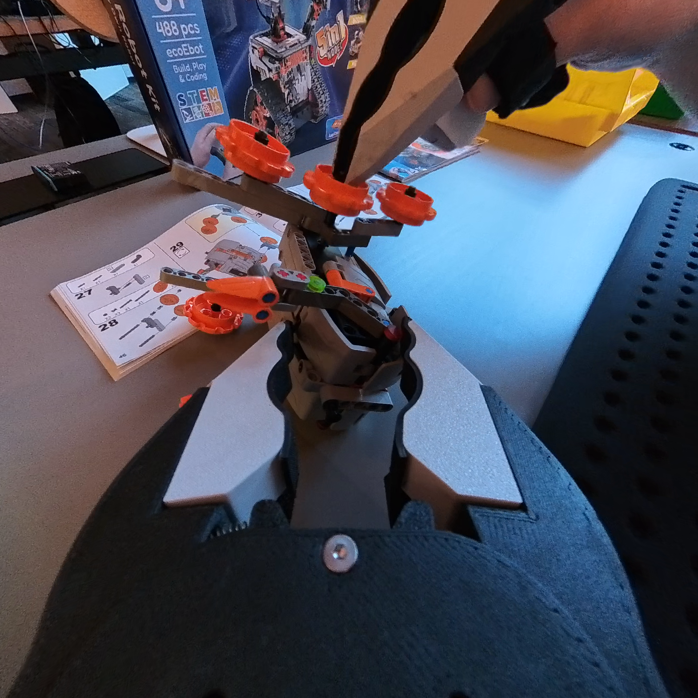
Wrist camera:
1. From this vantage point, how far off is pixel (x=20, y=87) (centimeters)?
279.1 centimeters.
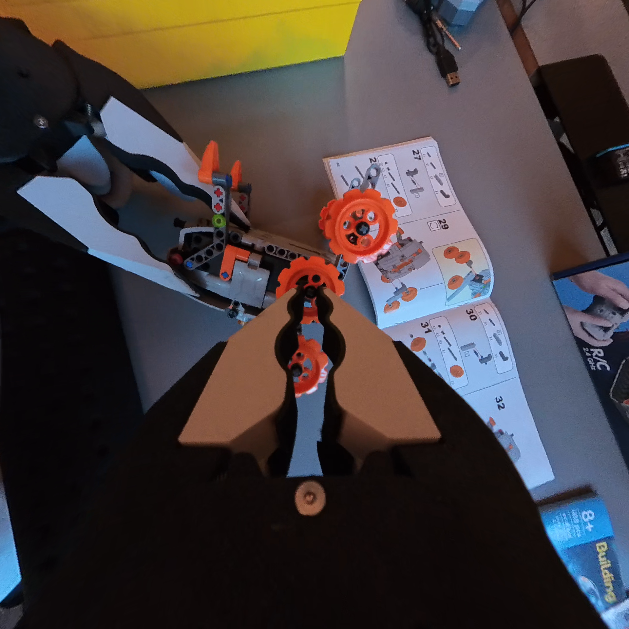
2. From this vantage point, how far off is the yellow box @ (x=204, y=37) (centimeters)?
23.3 centimeters.
